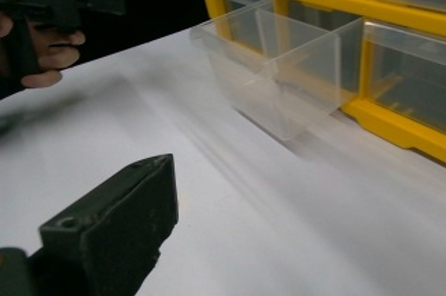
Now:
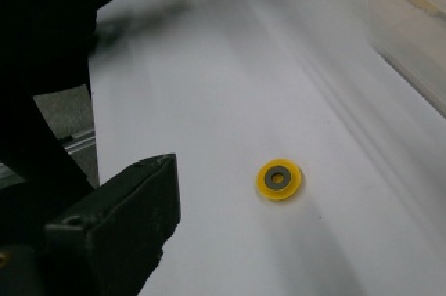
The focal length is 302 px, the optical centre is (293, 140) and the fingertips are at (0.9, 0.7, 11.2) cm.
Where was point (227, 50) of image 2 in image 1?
[116, 124]
